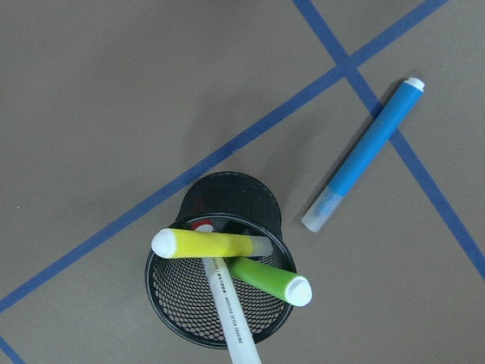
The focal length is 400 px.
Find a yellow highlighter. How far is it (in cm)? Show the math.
Position in the image: (208, 244)
Endpoints: (212, 233), (212, 257)
Apparent size = 257 - 233 = 24 px
Physical size ≈ 1.4 cm
Depth = focal length × physical size / apparent size = 400 × 1.4 / 24 = 23.3 cm
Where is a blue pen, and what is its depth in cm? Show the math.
Position in the image: (363, 153)
Endpoints: (308, 227), (419, 79)
Apparent size = √((419 - 308)² + (227 - 79)²) = 185 px
Physical size ≈ 13.3 cm
Depth = focal length × physical size / apparent size = 400 × 13.3 / 185 = 28.8 cm
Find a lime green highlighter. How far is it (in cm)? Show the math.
Position in the image: (264, 277)
Endpoints: (264, 291), (275, 267)
Apparent size = √((275 - 264)² + (291 - 267)²) = 26 px
Physical size ≈ 1.5 cm
Depth = focal length × physical size / apparent size = 400 × 1.5 / 26 = 23.1 cm
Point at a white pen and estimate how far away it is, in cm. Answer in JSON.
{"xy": [227, 308], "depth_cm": 23.2}
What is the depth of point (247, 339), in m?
0.22
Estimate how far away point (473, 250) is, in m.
0.31
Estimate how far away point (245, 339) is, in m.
0.22
